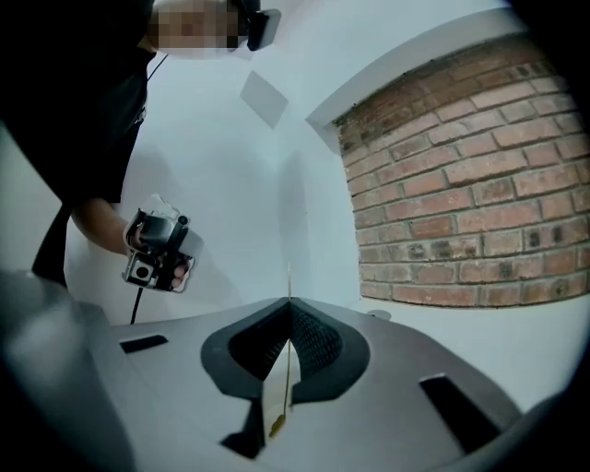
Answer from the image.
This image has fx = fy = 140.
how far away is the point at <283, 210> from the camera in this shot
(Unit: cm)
44.9
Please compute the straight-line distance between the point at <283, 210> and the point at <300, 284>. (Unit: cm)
23.6
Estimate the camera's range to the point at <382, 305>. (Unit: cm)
34.3
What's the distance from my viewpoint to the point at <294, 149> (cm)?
40.9
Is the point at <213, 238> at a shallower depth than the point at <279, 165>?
Yes.
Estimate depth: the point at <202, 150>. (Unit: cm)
36.0
